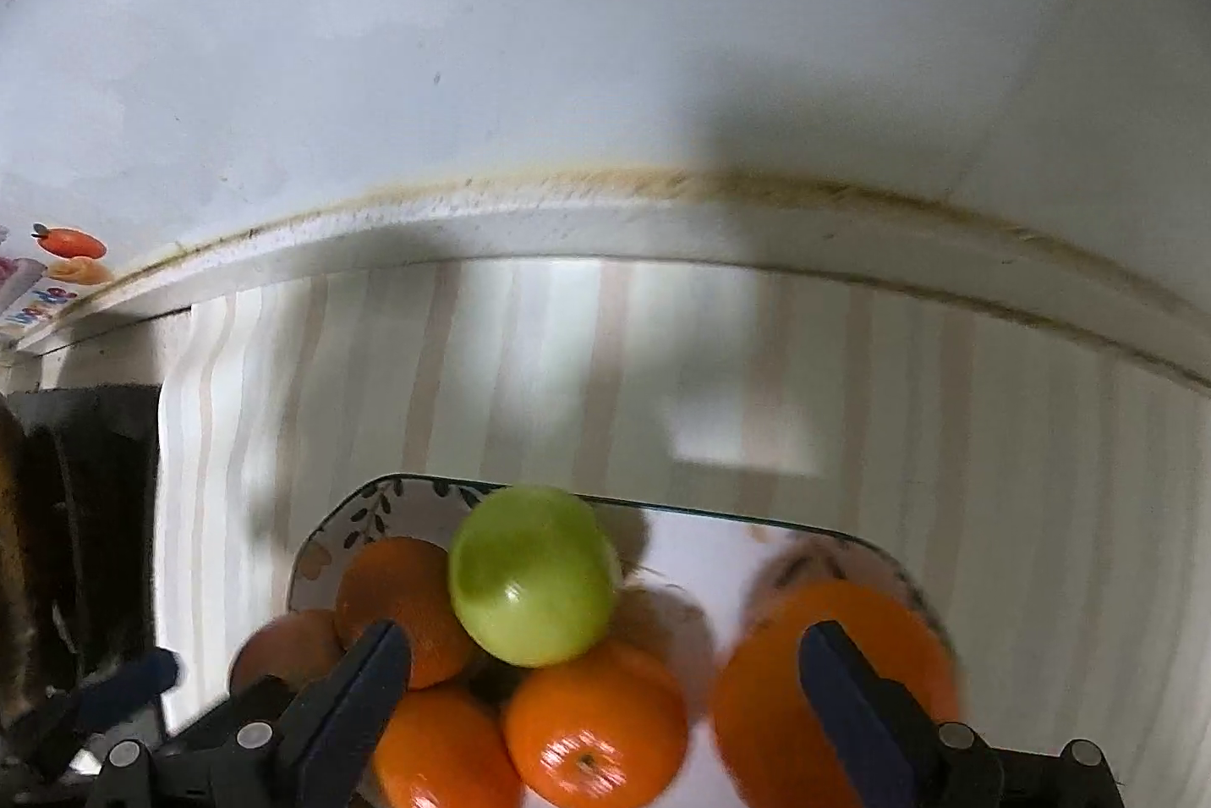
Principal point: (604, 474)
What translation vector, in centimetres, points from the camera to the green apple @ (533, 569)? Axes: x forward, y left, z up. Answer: (13.5, 1.8, -2.3)
